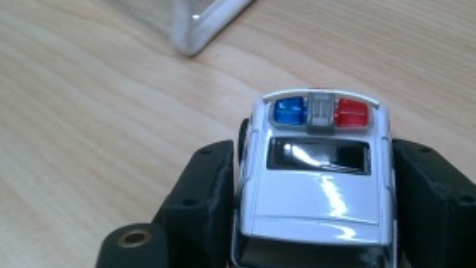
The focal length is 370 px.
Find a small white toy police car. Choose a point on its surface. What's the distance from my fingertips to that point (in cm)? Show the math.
Where the fingertips would meet: pixel (310, 171), depth ≈ 11.2 cm
Small white toy police car: pixel (313, 265), depth ≈ 7.4 cm
Forward = object depth − fingertip depth = 7.4 − 11.2 = -3.8 cm
Right of the fingertips ≈ -0.2 cm
Down from the fingertips ≈ 1.6 cm
Straight-line distance = √(forward² + right² + down²) = √((-3.8)² + (-0.2)² + 1.6²) = 4.1 cm
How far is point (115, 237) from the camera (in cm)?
6.3
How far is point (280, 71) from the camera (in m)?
0.142
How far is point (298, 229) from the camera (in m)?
0.073
